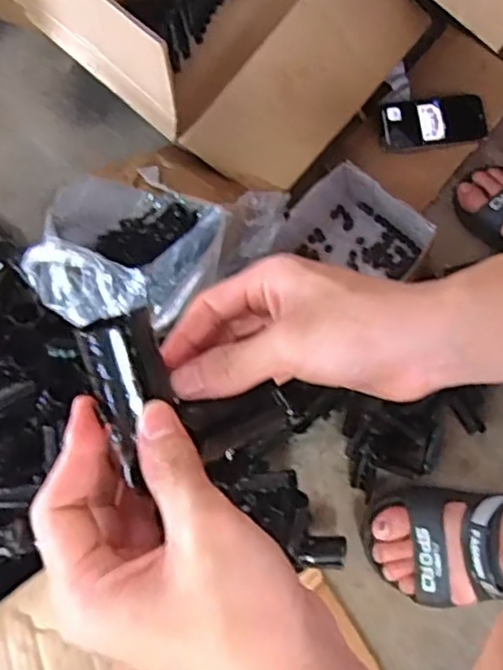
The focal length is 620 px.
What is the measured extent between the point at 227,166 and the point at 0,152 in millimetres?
362

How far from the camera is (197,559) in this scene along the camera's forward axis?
257 mm

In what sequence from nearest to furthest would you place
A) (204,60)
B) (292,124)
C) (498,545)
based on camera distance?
(498,545)
(292,124)
(204,60)

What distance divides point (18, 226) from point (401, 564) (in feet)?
2.094

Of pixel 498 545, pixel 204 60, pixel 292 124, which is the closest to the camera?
pixel 498 545

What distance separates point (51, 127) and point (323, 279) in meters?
0.716

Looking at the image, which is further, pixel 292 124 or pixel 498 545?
pixel 292 124

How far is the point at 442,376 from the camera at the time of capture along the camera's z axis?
0.997 feet

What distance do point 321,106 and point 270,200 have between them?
128 millimetres

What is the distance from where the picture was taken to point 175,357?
0.332 meters

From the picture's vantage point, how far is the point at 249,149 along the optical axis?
71.5 cm

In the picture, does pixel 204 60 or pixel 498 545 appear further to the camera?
pixel 204 60

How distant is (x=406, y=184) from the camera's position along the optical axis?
29.72 inches

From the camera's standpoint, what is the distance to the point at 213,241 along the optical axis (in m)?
0.654

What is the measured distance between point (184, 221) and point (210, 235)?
0.512ft

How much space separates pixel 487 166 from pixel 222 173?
1.112 feet

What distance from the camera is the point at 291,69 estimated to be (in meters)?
0.669

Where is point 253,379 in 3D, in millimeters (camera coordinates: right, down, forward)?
(5, 17, 310)

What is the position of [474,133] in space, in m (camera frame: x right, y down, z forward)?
(0.296, -0.269, 0.751)

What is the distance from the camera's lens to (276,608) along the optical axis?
25.8 centimetres

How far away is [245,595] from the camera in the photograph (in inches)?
10.02

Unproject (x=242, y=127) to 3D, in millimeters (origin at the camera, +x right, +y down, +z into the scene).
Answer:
(-6, -244, 702)
